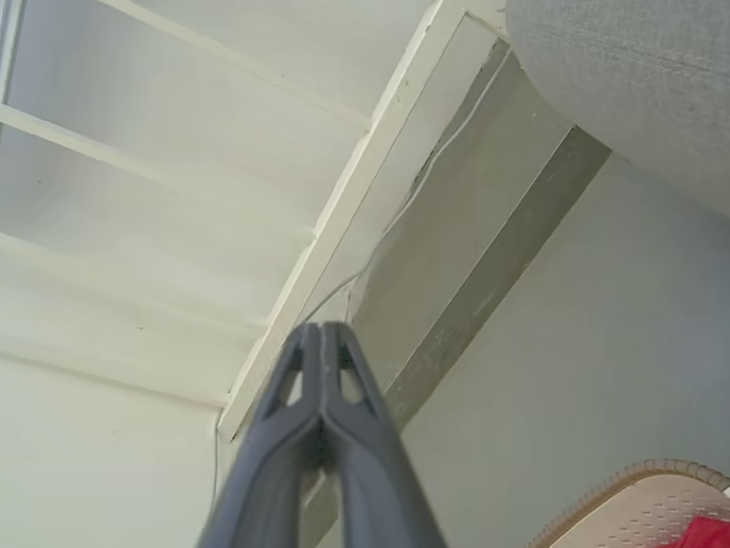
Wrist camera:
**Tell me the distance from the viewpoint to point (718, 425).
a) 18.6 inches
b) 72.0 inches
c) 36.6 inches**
a) 18.6 inches

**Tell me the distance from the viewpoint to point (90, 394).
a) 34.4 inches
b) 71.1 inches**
a) 34.4 inches

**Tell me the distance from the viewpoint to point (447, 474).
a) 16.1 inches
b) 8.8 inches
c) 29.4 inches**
c) 29.4 inches

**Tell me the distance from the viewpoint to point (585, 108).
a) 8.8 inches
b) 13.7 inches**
b) 13.7 inches

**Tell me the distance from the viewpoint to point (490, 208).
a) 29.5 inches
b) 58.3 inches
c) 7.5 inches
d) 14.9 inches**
a) 29.5 inches

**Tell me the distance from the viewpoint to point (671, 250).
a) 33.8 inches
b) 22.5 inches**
b) 22.5 inches

